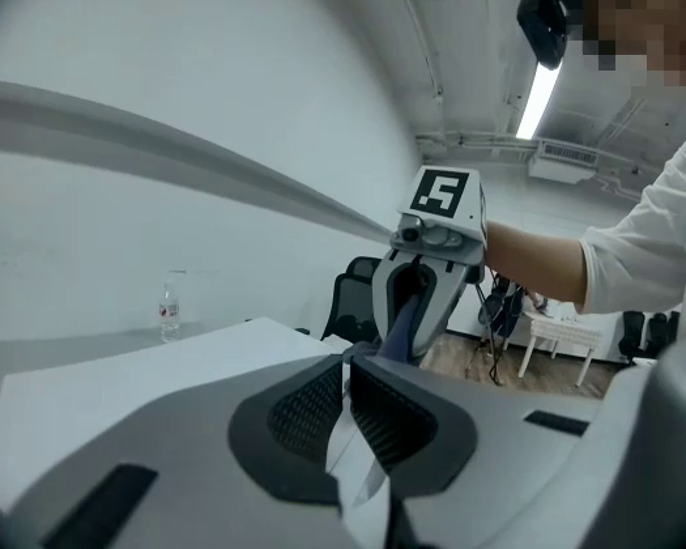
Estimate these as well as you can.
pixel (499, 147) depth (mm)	2069
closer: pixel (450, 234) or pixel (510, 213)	pixel (450, 234)
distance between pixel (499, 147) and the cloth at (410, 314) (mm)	3464
